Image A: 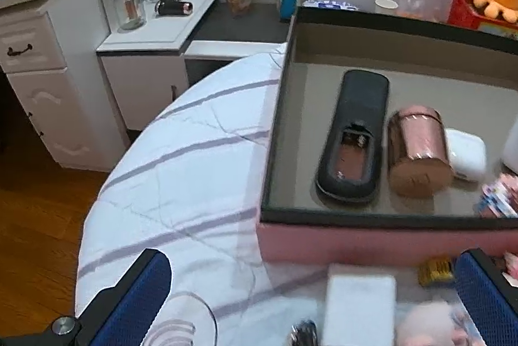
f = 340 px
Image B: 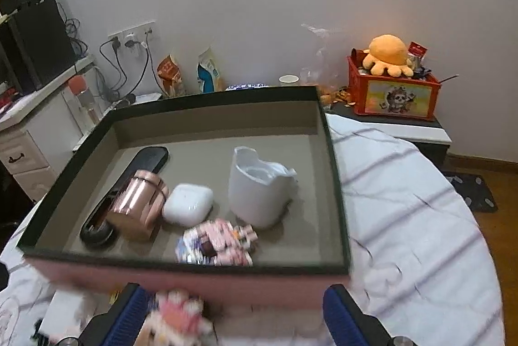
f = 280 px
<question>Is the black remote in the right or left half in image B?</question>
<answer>Left</answer>
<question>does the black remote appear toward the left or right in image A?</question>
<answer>Right</answer>
